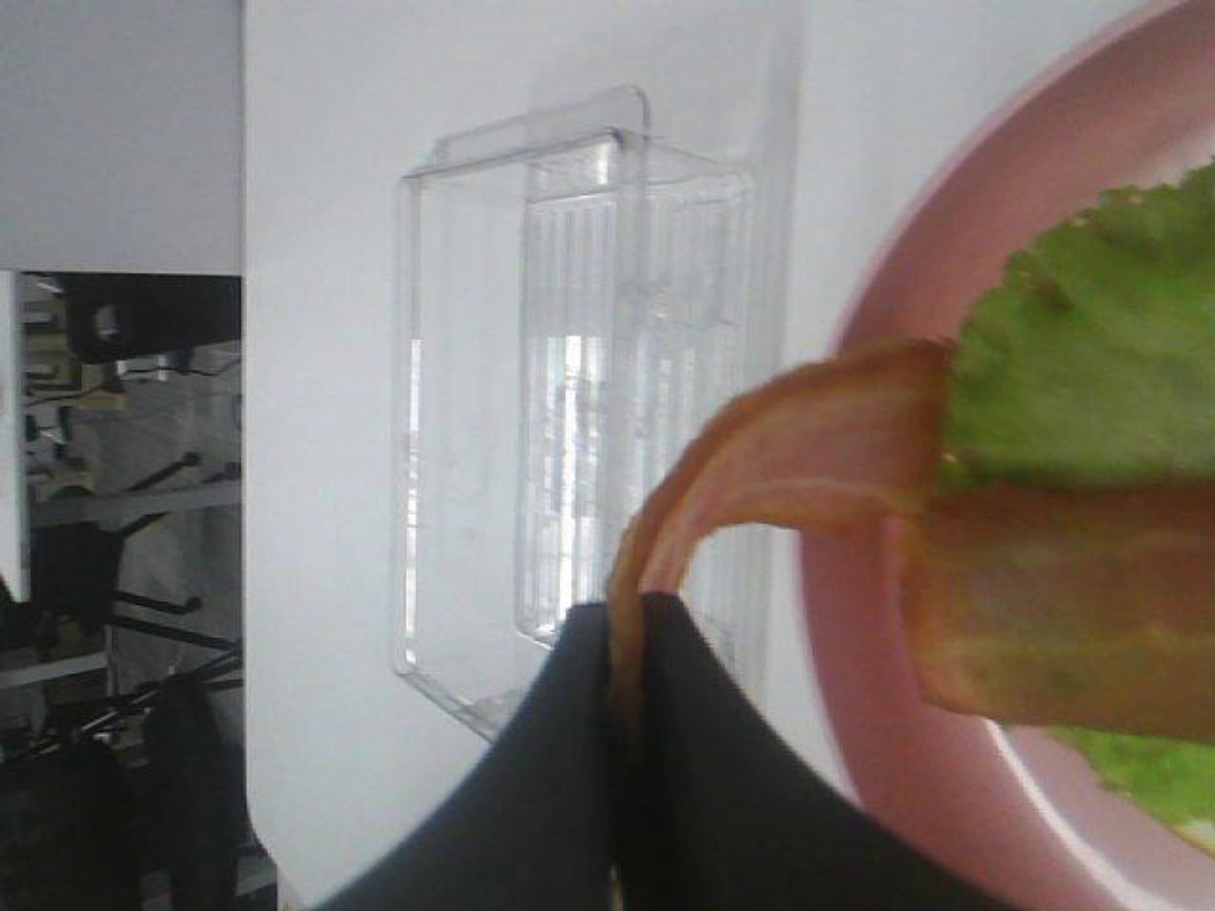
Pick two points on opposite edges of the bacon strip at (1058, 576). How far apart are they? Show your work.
Physical size ~ 4.2 cm
Opposite edges: (1058, 492), (1058, 722)
Size in the image = 722 - 492 = 230 px
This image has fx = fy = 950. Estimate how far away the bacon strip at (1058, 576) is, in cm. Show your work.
Distance from the camera = focal length * physical size / size in the image = 950 * 4.2 / 230 = 17.3 cm
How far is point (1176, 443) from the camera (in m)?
0.16
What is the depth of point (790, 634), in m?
0.27
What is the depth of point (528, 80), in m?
0.36
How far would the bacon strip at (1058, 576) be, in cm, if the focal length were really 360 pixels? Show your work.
Distance from the camera = focal length * physical size / size in the image = 360 * 4.2 / 230 = 6.6 cm
